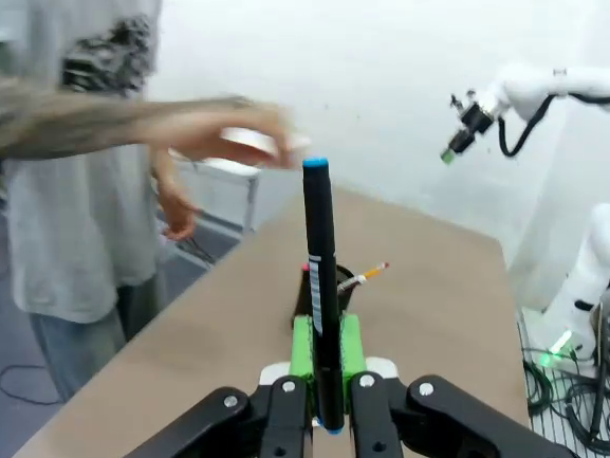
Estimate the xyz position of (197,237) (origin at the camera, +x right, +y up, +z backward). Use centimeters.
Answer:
(-69.6, -5.4, -240.9)

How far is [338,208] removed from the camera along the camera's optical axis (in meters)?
1.001

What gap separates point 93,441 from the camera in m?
0.342

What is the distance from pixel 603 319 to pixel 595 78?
663 millimetres

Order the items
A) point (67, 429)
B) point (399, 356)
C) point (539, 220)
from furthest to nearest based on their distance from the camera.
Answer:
point (539, 220)
point (399, 356)
point (67, 429)

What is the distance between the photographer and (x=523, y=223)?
6.013 feet

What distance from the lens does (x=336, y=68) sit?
1.907 metres

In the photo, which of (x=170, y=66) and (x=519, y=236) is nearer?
(x=519, y=236)

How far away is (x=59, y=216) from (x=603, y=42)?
2.192 metres

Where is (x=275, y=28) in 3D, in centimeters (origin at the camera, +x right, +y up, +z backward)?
(-16.8, 111.5, -192.6)

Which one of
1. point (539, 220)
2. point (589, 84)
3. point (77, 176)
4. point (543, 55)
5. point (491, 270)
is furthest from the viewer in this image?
point (539, 220)

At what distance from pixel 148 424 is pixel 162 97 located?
7.870 feet

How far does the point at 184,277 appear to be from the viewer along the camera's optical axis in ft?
6.682

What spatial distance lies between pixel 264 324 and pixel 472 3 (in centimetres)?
178.6

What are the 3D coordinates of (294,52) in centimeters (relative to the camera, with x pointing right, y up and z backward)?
(-6.1, 96.8, -195.2)

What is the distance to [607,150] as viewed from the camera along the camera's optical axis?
59.04 inches

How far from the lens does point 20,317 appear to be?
57.23 inches

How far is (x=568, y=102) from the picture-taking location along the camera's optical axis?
1.507 meters

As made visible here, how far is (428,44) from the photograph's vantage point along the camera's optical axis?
1.688 meters

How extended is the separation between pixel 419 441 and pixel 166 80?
2612mm

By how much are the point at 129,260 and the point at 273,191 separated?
1.738 m

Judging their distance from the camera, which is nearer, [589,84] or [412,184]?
[589,84]
